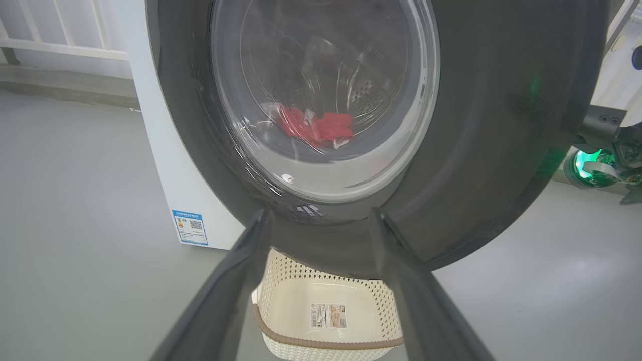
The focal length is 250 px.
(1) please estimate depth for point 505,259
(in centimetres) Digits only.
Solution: 78
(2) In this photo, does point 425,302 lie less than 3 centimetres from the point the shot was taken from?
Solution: nope
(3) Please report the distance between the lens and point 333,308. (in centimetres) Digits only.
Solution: 57
